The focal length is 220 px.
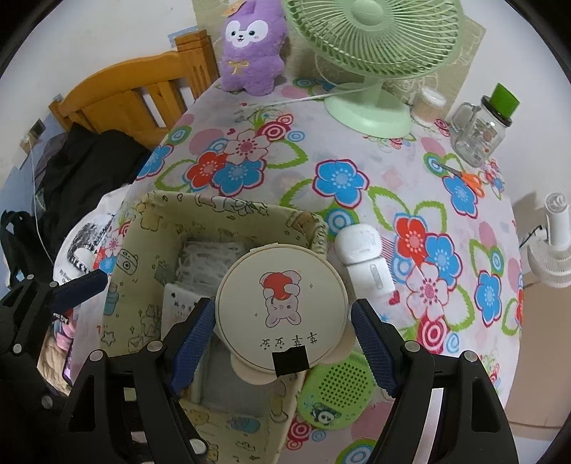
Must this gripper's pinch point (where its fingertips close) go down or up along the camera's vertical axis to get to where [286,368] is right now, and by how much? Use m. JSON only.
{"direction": "down", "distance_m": 0.027}

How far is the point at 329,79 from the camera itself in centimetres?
38.1

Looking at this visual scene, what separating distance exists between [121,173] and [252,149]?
0.598 metres

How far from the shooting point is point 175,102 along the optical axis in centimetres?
47.8

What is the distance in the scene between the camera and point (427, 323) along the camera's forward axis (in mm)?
208

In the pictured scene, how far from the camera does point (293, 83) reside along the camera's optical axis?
1.253 feet

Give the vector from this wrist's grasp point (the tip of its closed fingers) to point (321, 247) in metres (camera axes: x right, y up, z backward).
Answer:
(0.023, 0.034, -0.012)

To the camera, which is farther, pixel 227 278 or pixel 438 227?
pixel 438 227

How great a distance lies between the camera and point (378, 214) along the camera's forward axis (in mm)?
259

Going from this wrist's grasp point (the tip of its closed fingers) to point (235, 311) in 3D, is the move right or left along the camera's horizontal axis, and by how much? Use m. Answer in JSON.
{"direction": "left", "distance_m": 0.028}

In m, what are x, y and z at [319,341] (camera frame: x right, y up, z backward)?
(0.018, -0.051, -0.106)

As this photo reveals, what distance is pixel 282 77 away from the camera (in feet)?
1.293

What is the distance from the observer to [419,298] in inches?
8.63

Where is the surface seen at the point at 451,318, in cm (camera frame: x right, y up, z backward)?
(21.2, -9.3, -20.7)

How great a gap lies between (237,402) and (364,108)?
46.2 cm

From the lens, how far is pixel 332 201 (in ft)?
0.880

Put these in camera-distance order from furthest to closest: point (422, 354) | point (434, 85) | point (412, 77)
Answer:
point (434, 85) → point (412, 77) → point (422, 354)

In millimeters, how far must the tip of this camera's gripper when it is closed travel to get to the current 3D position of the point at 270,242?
74

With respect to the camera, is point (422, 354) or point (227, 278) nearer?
point (422, 354)

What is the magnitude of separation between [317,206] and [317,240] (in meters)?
0.130

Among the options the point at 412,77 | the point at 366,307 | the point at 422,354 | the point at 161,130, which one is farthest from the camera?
the point at 161,130

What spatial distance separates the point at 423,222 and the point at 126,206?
0.438 m

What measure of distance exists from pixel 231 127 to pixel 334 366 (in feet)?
1.230

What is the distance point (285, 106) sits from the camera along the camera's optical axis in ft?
1.137

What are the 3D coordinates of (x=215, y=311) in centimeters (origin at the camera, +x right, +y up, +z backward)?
(-3.8, -3.7, -11.4)

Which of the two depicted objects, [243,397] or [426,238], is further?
[426,238]

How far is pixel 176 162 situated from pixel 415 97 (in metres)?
0.472
